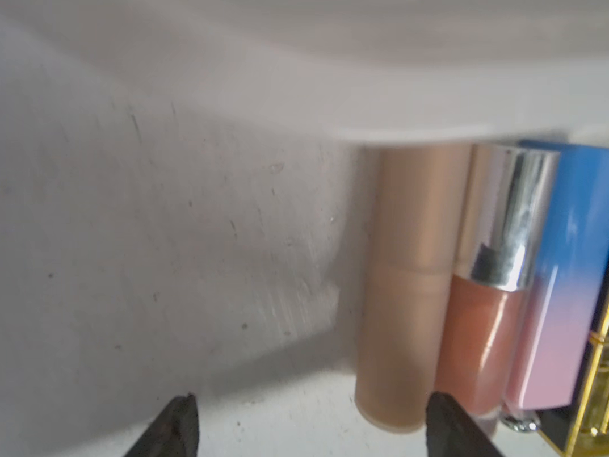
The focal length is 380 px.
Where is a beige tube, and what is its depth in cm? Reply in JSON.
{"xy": [405, 282], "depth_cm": 9.8}
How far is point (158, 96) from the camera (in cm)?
8.9
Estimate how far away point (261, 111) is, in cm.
9.5
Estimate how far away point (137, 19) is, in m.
0.085
